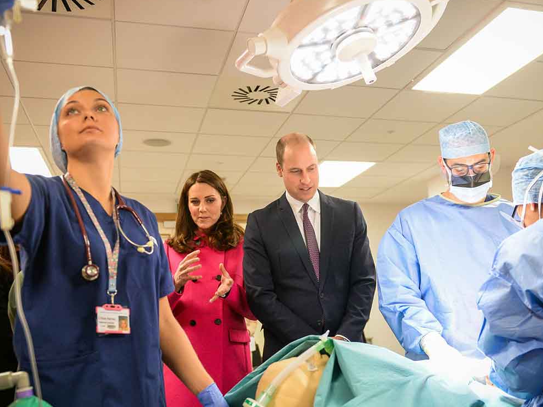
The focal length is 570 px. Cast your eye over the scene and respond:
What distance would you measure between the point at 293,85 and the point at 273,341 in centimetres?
96

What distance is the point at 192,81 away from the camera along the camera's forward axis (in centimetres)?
433

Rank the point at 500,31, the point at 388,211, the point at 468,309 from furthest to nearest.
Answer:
the point at 388,211 → the point at 500,31 → the point at 468,309

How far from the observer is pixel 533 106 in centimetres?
496

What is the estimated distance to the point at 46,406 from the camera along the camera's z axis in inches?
37.7

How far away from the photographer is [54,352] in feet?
3.66

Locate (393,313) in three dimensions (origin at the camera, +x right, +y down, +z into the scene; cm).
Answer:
(45, 40, 206)

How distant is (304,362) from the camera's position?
4.52 feet

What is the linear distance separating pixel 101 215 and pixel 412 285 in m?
1.24

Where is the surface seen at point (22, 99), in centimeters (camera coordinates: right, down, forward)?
(-191, -80, 457)

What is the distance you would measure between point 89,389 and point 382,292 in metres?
1.27

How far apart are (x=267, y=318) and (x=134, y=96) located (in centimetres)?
299

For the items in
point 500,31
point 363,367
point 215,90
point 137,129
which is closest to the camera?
point 363,367

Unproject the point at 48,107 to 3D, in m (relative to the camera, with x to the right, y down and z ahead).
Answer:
(-1.78, -0.77, 4.73)

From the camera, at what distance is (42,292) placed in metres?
1.14

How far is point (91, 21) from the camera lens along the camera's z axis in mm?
3436

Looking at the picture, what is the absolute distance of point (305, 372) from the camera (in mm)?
1359

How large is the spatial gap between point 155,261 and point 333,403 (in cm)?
52

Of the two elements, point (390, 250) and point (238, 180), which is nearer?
point (390, 250)

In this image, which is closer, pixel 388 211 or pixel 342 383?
pixel 342 383

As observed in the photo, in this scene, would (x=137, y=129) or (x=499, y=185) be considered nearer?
(x=137, y=129)

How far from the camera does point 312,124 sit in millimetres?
5345

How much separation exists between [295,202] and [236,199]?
6470 millimetres
